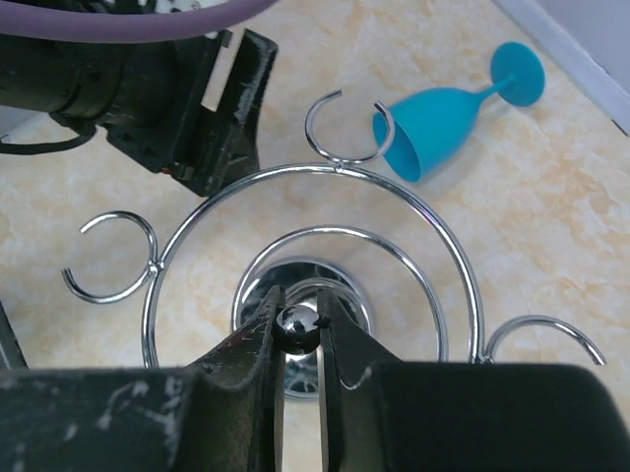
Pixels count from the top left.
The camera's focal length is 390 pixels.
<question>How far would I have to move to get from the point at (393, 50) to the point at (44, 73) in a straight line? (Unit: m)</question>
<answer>Roughly 0.426 metres in a straight line.</answer>
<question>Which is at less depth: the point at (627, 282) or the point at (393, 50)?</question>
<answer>The point at (627, 282) is closer to the camera.</answer>
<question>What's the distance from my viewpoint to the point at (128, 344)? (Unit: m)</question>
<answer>Estimated at 0.408 metres.</answer>
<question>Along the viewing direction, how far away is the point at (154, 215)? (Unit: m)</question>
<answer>Close to 0.442 metres.</answer>
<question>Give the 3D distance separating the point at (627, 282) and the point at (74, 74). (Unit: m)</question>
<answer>Close to 0.503 metres.</answer>
